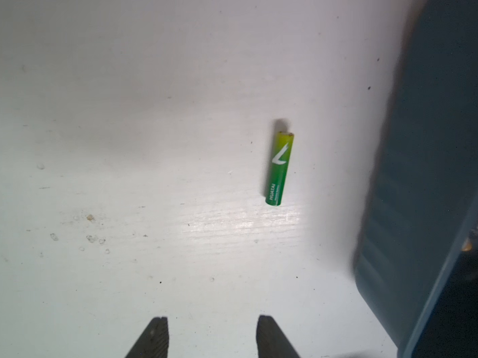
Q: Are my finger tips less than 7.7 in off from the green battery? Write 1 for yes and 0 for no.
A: 1
